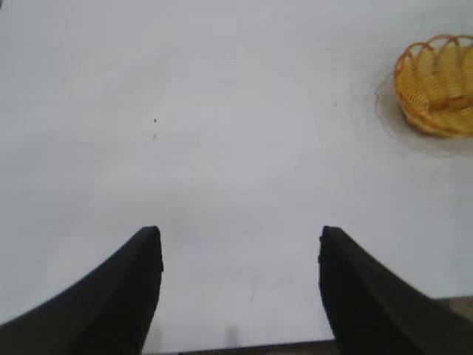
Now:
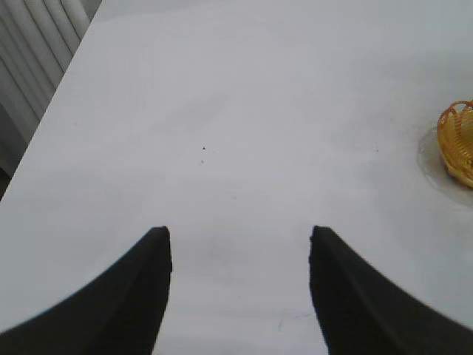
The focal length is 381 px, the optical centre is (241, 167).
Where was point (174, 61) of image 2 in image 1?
[110, 24]
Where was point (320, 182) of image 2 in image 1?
[281, 144]
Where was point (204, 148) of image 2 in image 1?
[155, 120]
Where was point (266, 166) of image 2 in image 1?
[223, 132]
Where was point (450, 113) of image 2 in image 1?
[406, 57]
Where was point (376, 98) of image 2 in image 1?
[331, 47]
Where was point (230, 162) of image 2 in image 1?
[185, 132]
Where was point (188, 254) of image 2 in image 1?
hidden
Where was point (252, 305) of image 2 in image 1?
[223, 280]
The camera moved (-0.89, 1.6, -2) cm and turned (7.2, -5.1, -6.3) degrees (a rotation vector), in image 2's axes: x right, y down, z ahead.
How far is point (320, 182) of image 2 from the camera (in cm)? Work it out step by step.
Same point in image 1: (281, 144)
Lens distortion: small
With the camera's turn undone = (281, 144) rotated by (-7.2, 5.1, 6.3) degrees = (315, 198)
Parallax in y = 198 - 182 = 16 px
Pixels from centre = 198 - 167 = 31 px
Depth = (focal length * move down - pixels from centre * move ahead) / parallax = (381 * 1.6 - 31 * (-2)) / 16 = (609.6 - (-62)) / 16 = 671.6 / 16 = 42.0 cm
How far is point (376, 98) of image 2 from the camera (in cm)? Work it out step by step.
Same point in image 1: (331, 47)
Lens distortion: small
With the camera's turn undone = (331, 47) rotated by (-7.2, 5.1, 6.3) degrees = (375, 108)
Parallax in y = 108 - 98 = 10 px
Pixels from centre = 108 - 167 = -59 px
Depth = (focal length * move down - pixels from centre * move ahead) / parallax = (381 * 1.6 - (-59) * (-2)) / 10 = (609.6 - 118) / 10 = 491.6 / 10 = 49.2 cm
